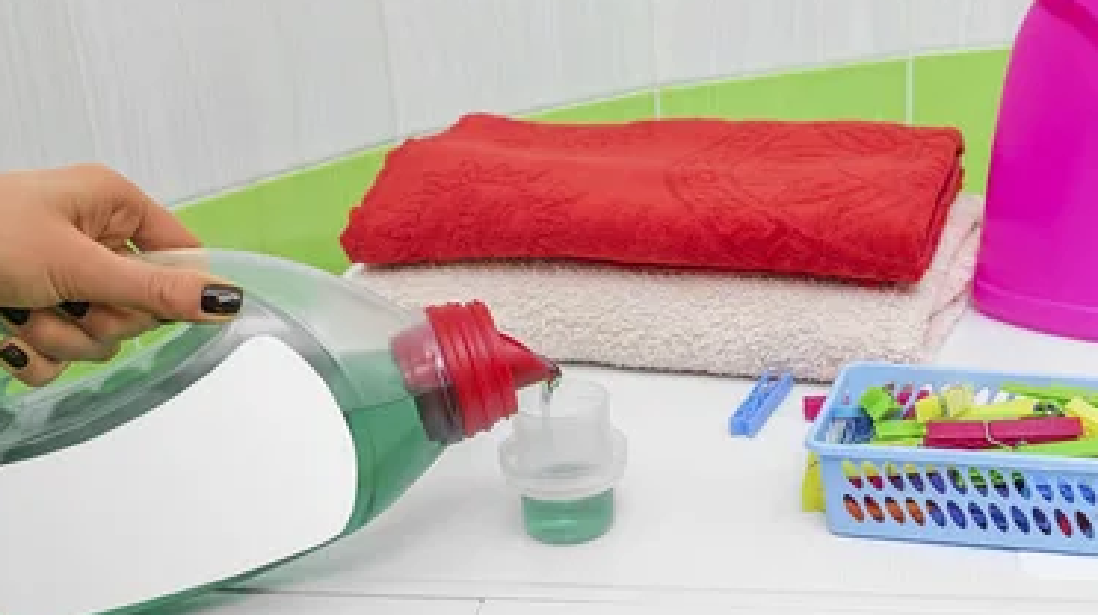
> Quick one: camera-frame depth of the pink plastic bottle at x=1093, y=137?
4.0 feet
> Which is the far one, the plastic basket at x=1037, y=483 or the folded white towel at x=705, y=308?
the folded white towel
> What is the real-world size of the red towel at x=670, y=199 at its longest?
1.1 feet
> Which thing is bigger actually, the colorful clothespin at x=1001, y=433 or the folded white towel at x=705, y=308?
the folded white towel
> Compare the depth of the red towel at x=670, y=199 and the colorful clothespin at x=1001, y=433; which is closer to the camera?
the colorful clothespin
